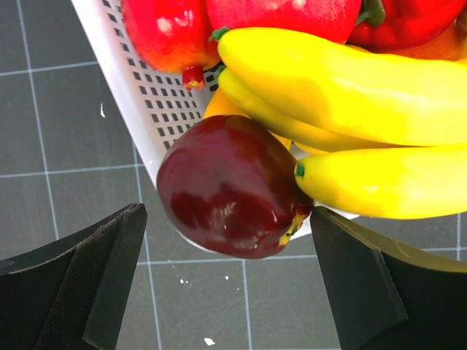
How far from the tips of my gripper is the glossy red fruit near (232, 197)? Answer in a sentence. The glossy red fruit near (232, 197) lies roughly 21 mm from the fingertips.
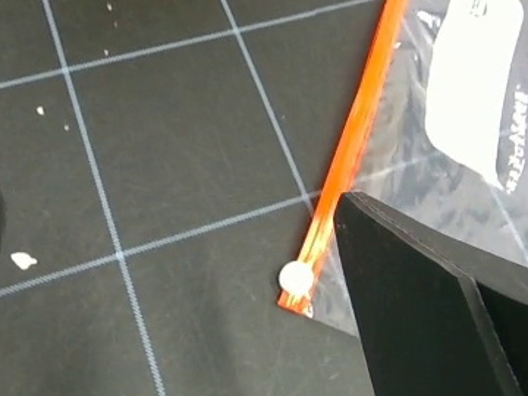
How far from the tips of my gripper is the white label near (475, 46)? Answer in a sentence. The white label near (475, 46) lies roughly 296 mm from the fingertips.
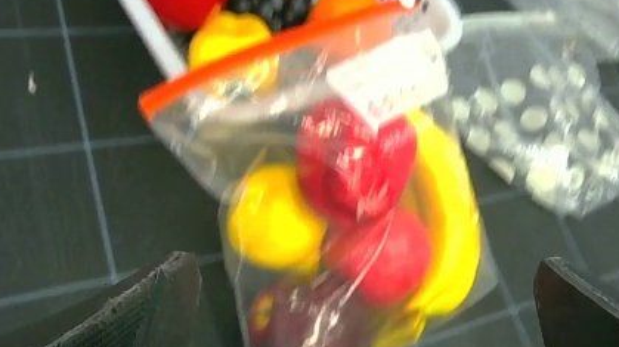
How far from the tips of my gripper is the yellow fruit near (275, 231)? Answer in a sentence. The yellow fruit near (275, 231) lies roughly 236 mm from the fingertips.
